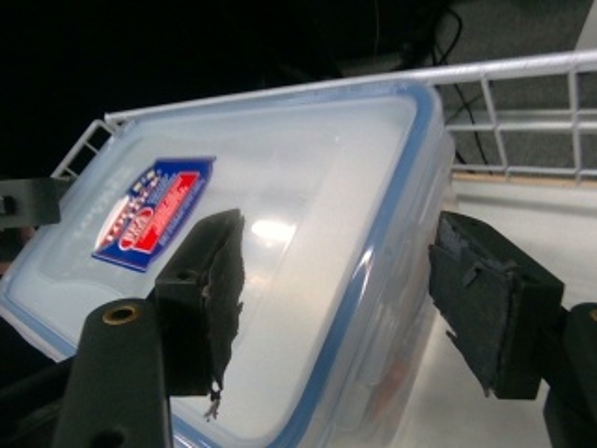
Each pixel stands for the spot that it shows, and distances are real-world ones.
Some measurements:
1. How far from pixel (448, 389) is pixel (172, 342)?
about 11.1 in
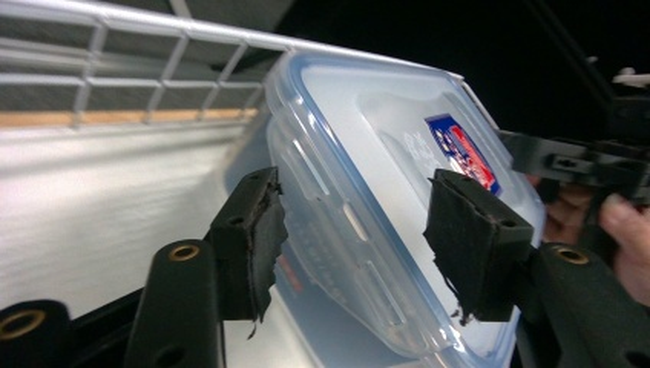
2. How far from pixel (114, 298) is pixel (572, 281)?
about 11.8 in
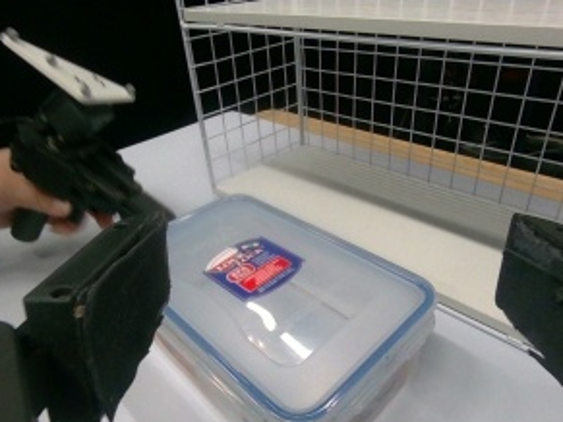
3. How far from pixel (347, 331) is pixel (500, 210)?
about 10.3 in
